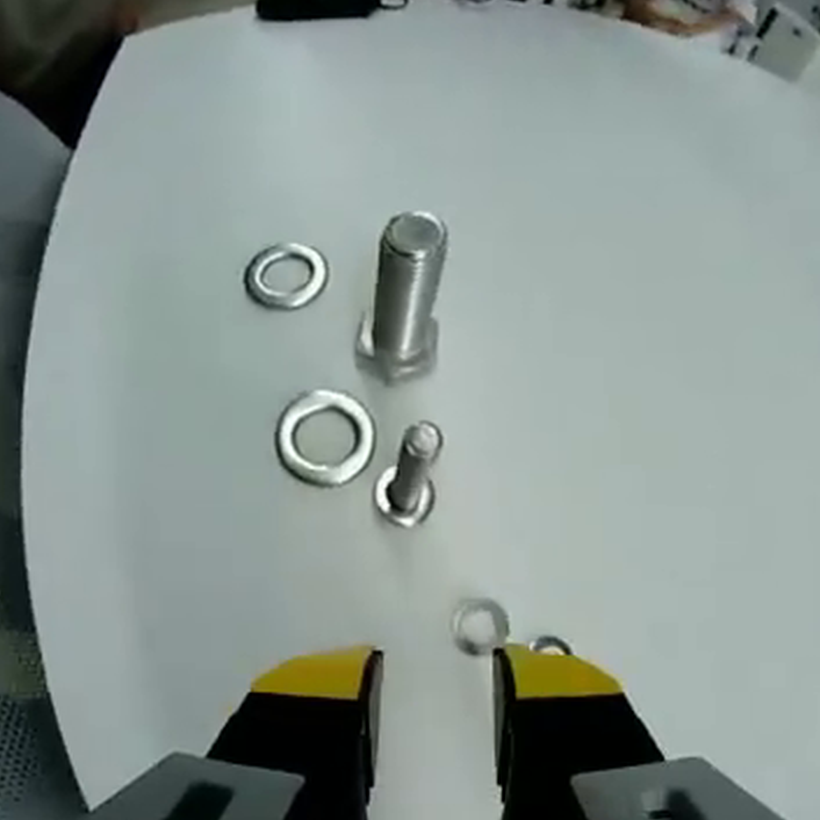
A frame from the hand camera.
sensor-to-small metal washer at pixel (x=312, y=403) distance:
0.178 meters
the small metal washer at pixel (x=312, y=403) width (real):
0.035 meters
